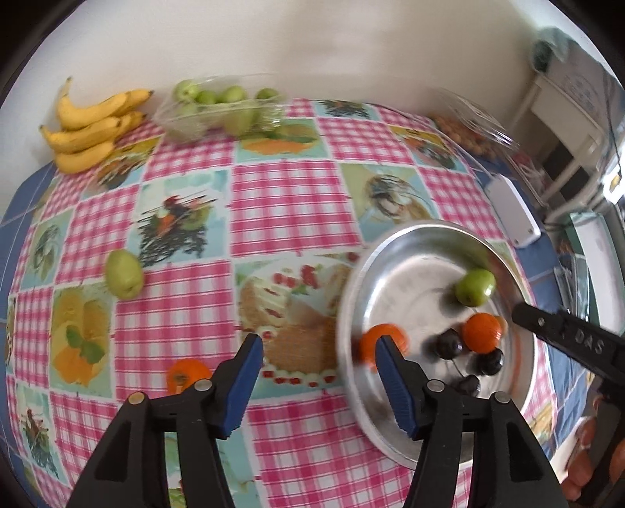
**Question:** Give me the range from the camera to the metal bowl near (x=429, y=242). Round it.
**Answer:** 22cm

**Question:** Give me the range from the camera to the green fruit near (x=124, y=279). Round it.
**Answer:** 15cm

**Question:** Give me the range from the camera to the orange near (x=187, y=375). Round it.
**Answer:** 13cm

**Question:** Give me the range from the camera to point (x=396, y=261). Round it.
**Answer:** 21cm

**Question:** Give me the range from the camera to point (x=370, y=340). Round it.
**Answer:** 17cm

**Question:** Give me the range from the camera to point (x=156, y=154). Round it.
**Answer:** 25cm

